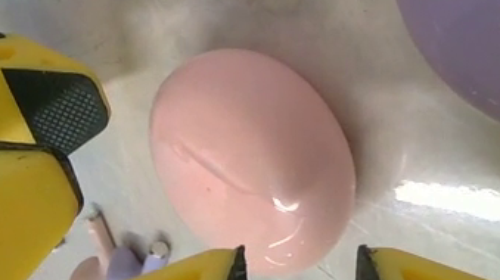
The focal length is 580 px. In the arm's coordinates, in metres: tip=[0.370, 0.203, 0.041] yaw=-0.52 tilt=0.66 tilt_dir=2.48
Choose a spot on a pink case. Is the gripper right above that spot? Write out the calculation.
Pink case: pixel (254, 158)
Going straight down, the gripper lands at: (392, 191)
Error right in the picture ≈ -0.016 m
Error up in the picture ≈ 0.013 m
Picture right, in the arm's axes = (cos(yaw), sin(yaw)) = (cos(-0.52), sin(-0.52)) = (0.868, -0.497)
Picture up, in the arm's axes = (-sin(yaw), cos(yaw)) = (0.497, 0.868)
Move = error right · picture right + error up · picture up = -0.016 · (0.868, -0.497) + 0.013 · (0.497, 0.868) = (-0.007, 0.019) m
Target = tip + move = (0.370, 0.203) + (-0.007, 0.019) = (0.363, 0.222) m
Distance to move = √((-0.007)² + 0.019²) = 0.02025 m
Lined up (within 0.02 m)? 0.02025 ≥ 0.02, so no
